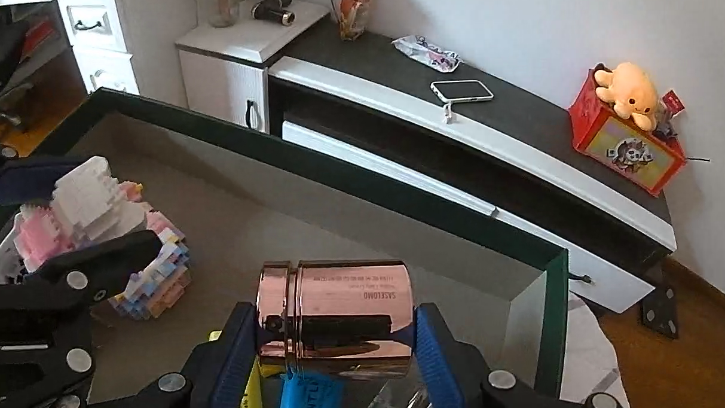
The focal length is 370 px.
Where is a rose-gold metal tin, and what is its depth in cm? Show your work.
Pixel: (342, 320)
Opposite edges: (259, 320), (413, 320)
Size in pixels = 413 − 259 = 154 px
Physical size ≈ 4.8 cm
Depth = focal length × physical size ÷ size in pixels = 370 × 4.8 ÷ 154 = 11.5 cm
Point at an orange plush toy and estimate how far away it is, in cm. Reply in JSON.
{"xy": [627, 88], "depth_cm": 62.2}
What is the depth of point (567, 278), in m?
0.136
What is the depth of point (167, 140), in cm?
19.3
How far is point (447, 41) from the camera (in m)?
0.936
